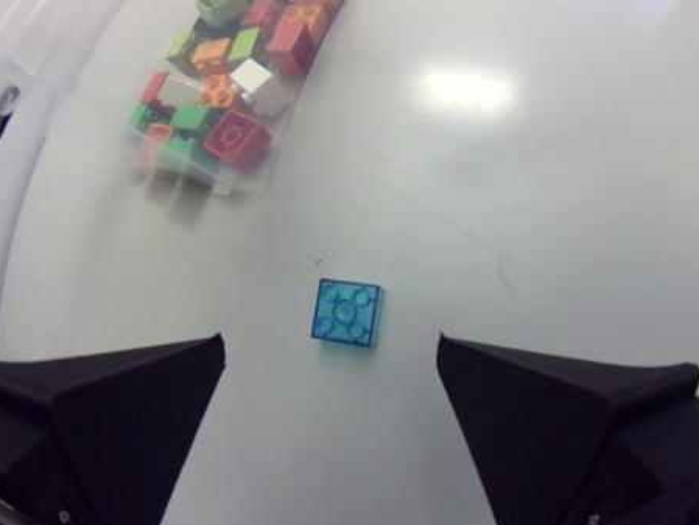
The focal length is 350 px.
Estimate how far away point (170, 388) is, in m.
0.071
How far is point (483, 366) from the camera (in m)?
0.078
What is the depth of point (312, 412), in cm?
18.8
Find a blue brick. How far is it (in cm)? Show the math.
Location: (347, 312)
Edge pixels: (314, 308), (379, 317)
Size in the image = √((379 − 314)² + (317 − 308)²) = 66 px
True size ≈ 3.3 cm
Depth = focal length × true size / size in the image = 350 × 3.3 / 66 = 17.5 cm
